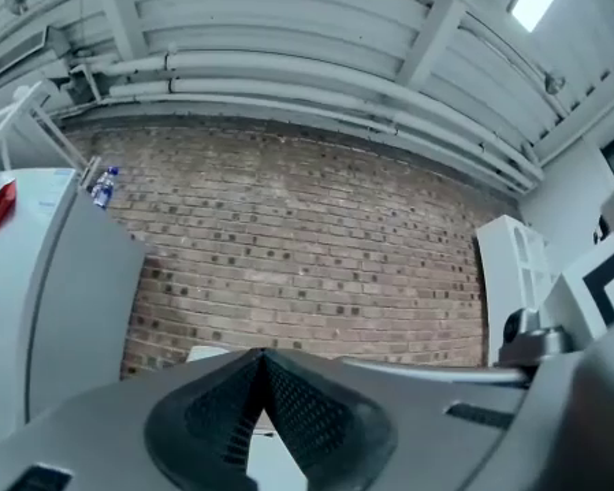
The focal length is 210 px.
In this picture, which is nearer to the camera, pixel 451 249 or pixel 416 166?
pixel 451 249

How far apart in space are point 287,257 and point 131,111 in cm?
166.0

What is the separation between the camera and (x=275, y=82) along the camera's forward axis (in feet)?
3.502

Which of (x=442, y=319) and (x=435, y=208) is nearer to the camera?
(x=442, y=319)

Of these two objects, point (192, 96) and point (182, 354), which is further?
point (192, 96)

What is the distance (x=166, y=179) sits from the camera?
3.189ft

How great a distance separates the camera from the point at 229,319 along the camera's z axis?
2.769ft

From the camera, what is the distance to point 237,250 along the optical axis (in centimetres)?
95.6

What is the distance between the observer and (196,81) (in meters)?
0.947

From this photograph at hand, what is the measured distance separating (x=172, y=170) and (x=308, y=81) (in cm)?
100.5

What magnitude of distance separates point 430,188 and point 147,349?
203.2cm

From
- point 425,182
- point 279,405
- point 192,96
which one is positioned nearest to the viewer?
point 279,405

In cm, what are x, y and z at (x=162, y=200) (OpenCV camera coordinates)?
(-77.6, -25.2, 92.9)

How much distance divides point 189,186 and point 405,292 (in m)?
1.337

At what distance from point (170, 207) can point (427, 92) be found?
2.097m

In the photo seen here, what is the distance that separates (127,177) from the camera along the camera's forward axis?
0.910m

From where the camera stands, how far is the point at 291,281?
0.982 meters

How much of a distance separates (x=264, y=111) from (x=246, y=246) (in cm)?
103.6

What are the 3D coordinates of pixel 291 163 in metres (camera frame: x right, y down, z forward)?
(-0.080, -0.505, 1.224)

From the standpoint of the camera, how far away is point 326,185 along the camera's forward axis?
1228 mm

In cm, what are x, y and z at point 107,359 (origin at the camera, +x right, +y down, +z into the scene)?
(-72.1, 44.5, 48.9)

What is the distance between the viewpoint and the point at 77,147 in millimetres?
857

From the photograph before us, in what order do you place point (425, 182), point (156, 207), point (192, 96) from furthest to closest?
point (425, 182) > point (192, 96) > point (156, 207)
